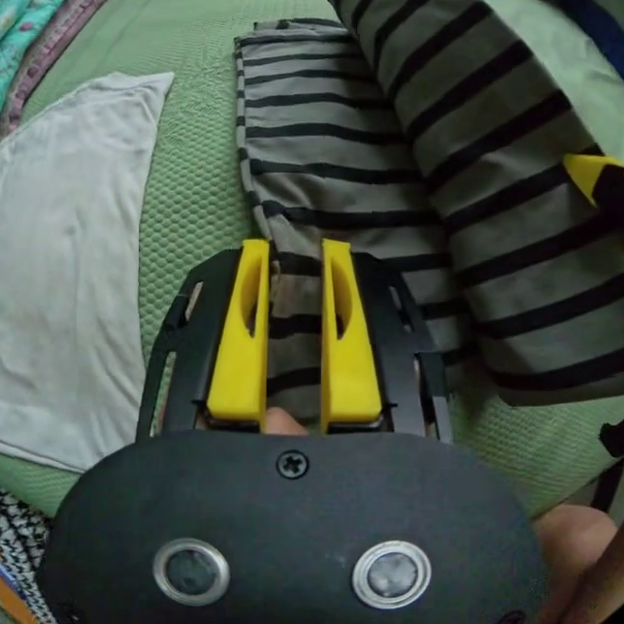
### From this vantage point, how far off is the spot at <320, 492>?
5.1 cm

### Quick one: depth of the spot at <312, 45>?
18.3 cm

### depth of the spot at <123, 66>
19.7 cm

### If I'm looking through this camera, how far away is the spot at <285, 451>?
5.6 cm

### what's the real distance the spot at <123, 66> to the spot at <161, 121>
16.1 cm

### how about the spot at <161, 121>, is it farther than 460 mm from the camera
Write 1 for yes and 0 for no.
0

